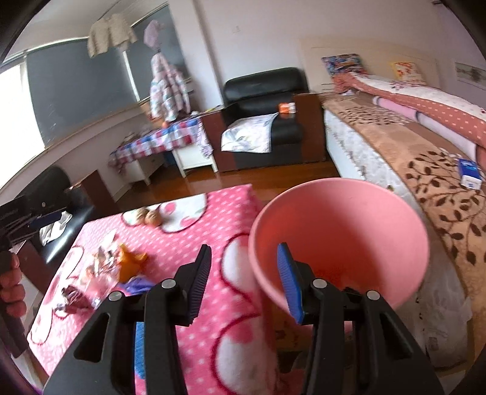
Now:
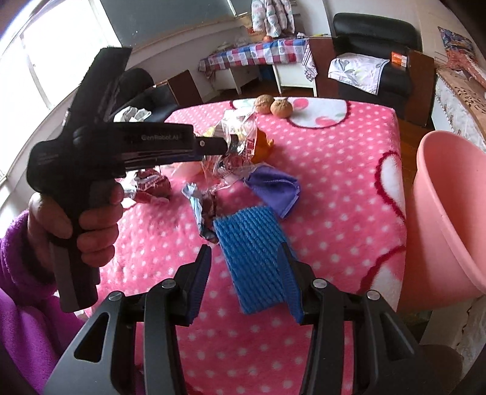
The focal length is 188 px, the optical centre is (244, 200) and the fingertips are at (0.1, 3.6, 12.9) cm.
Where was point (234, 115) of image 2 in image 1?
[114, 235]
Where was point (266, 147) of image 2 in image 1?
[138, 262]
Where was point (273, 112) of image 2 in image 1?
[148, 223]
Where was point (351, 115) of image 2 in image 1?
[209, 207]
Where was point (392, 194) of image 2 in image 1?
[231, 277]
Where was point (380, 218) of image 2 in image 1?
[220, 299]
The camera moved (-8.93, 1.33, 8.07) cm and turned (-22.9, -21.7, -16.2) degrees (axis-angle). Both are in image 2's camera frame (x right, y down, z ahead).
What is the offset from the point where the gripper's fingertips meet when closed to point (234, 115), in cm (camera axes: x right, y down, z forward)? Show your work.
In image 1: (114, 235)
Lens distortion: too large to triangulate
Depth by eye ≈ 20.0 cm
Right of the camera ≈ -1.1 cm
Down from the camera ≈ -9.7 cm
From the fingertips = (right, down, depth) - fingertips = (-1.1, -9.7, 20.0) - (0.1, 3.6, 12.9) = (-1.2, -13.3, 7.1) cm
Between the fingers? no
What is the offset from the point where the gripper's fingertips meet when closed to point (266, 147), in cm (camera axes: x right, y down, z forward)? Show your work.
In image 1: (138, 262)
Lens distortion: too large to triangulate
Depth by eye ≈ 21.7 cm
Right of the camera ≈ 2.7 cm
Down from the camera ≈ -6.3 cm
From the fingertips = (right, down, depth) - fingertips = (2.7, -6.3, 21.7) - (0.1, 3.6, 12.9) = (2.6, -9.9, 8.8) cm
Between the fingers? no
